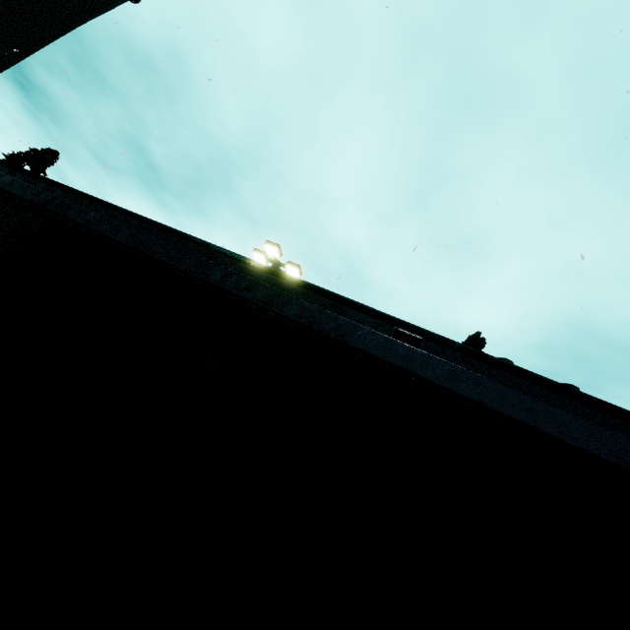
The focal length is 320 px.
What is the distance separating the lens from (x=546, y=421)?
3.57ft

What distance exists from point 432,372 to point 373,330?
28 centimetres

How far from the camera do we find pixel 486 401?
114 centimetres

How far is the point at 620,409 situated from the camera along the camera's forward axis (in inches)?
42.9

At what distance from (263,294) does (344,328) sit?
0.41m

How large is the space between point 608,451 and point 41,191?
315cm

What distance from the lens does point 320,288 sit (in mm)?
1454

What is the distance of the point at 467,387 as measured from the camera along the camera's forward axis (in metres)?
1.17

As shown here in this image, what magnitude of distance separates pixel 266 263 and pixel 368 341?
538 inches

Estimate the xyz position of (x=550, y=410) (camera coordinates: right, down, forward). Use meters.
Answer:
(0.83, 0.34, 1.10)

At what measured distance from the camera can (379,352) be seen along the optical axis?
1269 millimetres

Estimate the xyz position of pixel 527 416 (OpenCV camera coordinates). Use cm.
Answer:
(74, 36, 110)

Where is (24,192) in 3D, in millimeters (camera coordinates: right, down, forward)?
(-1881, -793, 2037)

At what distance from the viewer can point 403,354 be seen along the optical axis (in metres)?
1.26

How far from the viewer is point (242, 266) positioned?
1.63m

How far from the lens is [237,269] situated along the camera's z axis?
1618mm
